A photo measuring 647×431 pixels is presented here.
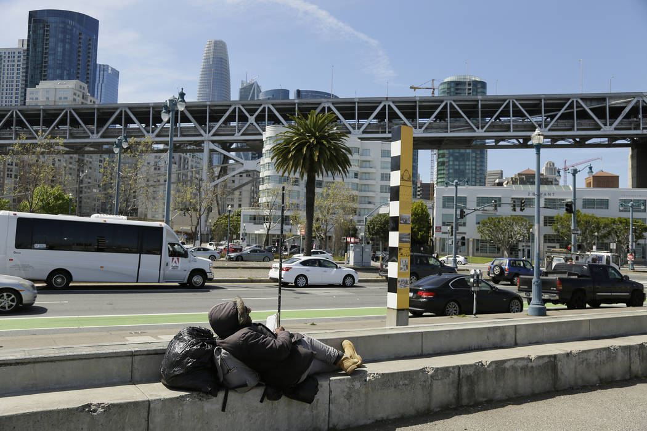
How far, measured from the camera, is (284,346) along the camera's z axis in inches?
209

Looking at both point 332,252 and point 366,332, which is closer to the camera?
point 366,332

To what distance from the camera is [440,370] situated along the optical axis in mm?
6391

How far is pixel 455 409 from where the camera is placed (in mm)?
6453

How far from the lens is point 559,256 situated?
3859 centimetres

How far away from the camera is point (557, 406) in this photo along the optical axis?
22.0 feet

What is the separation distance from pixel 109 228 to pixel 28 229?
2.79m

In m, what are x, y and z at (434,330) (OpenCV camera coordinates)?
(1.58, 1.63, 7.34)

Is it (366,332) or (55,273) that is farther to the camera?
(55,273)

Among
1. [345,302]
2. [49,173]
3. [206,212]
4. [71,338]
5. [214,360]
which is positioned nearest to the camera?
[214,360]

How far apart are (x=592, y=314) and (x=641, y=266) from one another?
78027mm

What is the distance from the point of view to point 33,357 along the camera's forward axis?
4.80 metres

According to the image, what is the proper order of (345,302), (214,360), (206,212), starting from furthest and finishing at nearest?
(206,212)
(345,302)
(214,360)

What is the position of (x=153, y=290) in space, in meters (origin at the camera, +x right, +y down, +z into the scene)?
(-6.89, 3.03, 20.95)

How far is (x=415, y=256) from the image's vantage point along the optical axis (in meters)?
28.5

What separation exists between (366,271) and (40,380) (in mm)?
34316

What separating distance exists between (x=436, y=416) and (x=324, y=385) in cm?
157

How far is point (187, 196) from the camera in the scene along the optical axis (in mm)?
56094

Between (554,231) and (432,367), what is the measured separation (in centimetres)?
8108

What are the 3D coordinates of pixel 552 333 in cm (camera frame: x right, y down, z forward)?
(380, 196, 861)

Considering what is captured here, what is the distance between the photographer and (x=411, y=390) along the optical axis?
615 cm

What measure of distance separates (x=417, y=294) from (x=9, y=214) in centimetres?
1486
